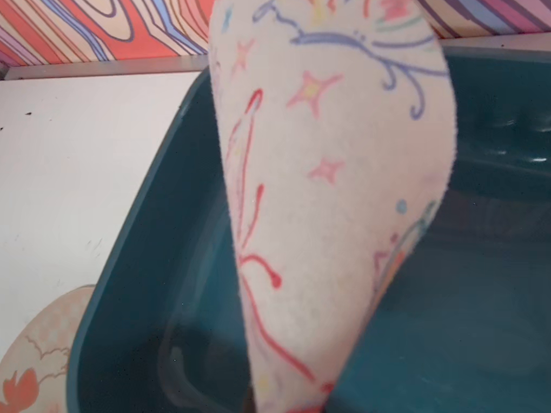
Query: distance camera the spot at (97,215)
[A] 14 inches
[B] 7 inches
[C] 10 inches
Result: A
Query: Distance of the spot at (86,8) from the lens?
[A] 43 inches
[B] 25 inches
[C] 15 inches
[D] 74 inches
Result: C
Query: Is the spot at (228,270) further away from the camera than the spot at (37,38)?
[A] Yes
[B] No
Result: B
